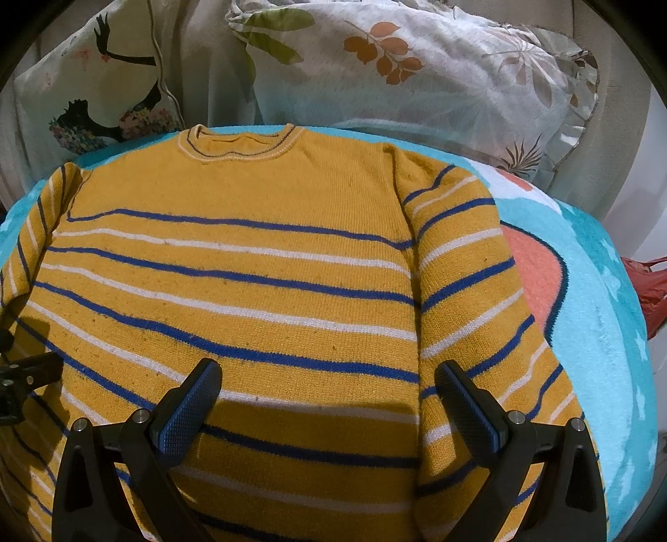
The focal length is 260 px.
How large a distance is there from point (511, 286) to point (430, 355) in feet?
0.199

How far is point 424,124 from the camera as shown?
207mm

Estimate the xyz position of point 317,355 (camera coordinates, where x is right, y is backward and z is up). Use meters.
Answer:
(-0.005, -0.110, -0.031)

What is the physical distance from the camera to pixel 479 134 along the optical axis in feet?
0.650

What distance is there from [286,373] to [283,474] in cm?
4.5

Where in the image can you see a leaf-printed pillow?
[416, 71]

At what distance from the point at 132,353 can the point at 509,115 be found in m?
0.354

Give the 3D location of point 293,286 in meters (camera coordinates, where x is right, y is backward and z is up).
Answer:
(-0.018, -0.128, 0.000)

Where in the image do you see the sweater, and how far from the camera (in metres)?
(250, 271), 0.131 metres

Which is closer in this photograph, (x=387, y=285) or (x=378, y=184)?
(x=387, y=285)

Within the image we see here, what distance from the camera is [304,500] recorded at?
7.8cm

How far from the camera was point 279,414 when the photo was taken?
0.310 feet

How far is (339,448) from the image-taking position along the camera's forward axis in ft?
0.290

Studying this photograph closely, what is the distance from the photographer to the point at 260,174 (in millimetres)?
179

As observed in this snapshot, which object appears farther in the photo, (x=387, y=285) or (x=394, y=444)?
(x=387, y=285)

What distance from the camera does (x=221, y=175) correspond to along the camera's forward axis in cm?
17.3

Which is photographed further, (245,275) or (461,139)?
(461,139)

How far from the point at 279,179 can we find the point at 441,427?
7.15 inches

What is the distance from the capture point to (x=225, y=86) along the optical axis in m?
0.228
